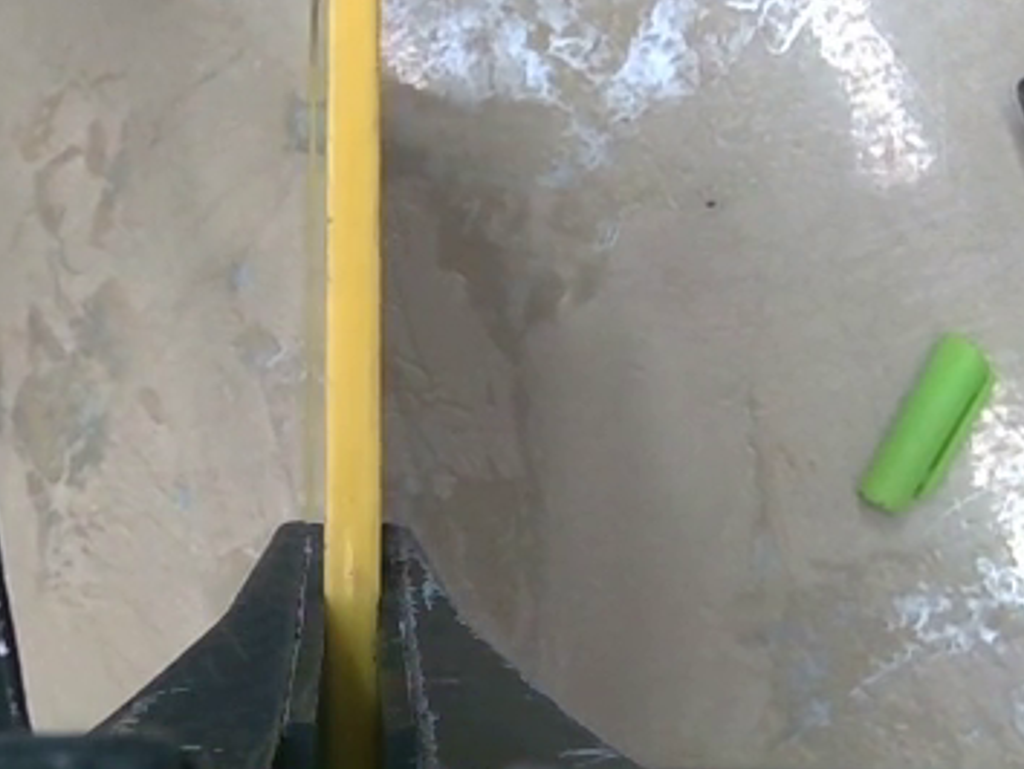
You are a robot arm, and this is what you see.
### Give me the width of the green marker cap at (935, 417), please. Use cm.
1.5 centimeters.

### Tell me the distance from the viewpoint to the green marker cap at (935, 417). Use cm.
25.4 centimeters.

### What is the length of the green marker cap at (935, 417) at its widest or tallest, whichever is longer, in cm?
4.1 centimeters.

